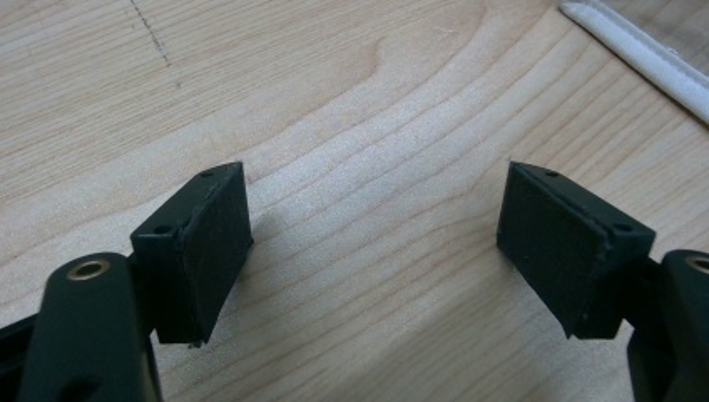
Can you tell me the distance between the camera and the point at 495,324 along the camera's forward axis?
0.10 meters

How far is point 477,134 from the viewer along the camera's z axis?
0.12 metres

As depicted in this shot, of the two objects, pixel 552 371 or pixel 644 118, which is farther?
pixel 644 118

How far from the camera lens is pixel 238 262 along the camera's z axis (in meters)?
0.09

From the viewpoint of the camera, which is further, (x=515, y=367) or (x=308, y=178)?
(x=308, y=178)

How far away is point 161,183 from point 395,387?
8.9 cm

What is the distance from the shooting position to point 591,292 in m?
0.06

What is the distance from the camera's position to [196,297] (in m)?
0.07

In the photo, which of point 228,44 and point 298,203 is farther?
point 228,44

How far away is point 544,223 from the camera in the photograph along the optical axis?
74 mm

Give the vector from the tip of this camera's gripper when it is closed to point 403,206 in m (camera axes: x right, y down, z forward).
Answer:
(0.010, 0.006, 0.001)

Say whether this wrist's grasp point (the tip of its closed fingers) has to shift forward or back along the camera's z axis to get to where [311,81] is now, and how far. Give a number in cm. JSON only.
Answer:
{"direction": "forward", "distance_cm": 2.0}

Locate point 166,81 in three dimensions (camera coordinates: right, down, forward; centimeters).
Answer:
(-6.6, -4.2, 12.7)

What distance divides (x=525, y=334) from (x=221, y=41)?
13.9cm

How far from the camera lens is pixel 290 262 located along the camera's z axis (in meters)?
0.10

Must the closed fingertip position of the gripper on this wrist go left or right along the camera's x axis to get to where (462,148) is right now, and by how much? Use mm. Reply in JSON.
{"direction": "right", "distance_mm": 30}

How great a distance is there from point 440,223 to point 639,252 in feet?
0.17

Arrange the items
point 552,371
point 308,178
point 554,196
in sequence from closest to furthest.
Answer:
1. point 554,196
2. point 552,371
3. point 308,178

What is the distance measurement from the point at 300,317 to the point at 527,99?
104 mm

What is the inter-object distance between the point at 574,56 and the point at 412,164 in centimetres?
7.9

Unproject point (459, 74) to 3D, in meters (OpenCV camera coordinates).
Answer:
(0.037, -0.045, 0.130)

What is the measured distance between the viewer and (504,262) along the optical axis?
4.03 inches

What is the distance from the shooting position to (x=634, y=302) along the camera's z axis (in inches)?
2.38

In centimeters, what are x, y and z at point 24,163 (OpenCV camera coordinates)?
(-10.3, -1.2, 11.3)

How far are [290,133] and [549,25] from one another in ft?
0.36

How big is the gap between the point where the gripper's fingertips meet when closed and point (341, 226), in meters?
0.01

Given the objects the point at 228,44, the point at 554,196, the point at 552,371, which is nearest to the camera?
the point at 554,196
